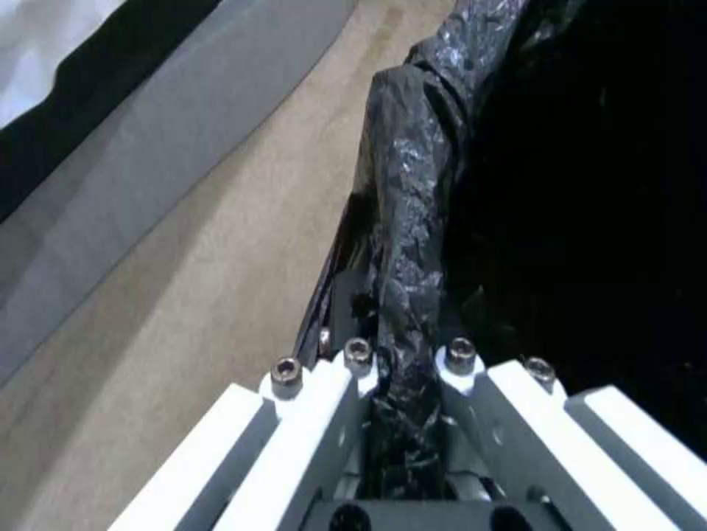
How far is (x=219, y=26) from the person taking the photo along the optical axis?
0.586 m

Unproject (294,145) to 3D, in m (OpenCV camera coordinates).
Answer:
(-0.118, -0.177, 0.716)

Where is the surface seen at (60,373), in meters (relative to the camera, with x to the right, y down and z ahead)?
(-0.406, 0.114, 0.490)

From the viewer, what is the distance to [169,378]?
48.9cm

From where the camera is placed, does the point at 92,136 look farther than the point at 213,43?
No

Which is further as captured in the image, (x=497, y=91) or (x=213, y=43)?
(x=213, y=43)

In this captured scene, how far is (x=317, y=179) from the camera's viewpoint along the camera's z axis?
672mm

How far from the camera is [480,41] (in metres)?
0.135

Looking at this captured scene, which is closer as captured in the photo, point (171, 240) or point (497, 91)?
point (497, 91)

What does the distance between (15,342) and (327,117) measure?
1.894ft

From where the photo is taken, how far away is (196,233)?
610mm

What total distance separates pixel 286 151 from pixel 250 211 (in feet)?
0.432

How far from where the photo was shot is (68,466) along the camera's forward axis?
433 mm

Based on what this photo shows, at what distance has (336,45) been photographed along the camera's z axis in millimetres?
885

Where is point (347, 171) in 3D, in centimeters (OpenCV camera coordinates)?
(-1.3, -13.1, 68.0)

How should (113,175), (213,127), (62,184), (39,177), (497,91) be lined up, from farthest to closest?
(213,127) > (113,175) > (62,184) > (39,177) > (497,91)

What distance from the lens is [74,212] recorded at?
48.0 centimetres

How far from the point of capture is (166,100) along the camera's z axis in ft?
1.786

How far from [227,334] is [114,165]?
24.1 cm

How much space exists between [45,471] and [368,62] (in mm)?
807

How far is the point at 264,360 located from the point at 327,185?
276 millimetres

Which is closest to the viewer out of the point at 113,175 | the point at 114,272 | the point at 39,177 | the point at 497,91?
the point at 497,91

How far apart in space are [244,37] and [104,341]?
0.435 m
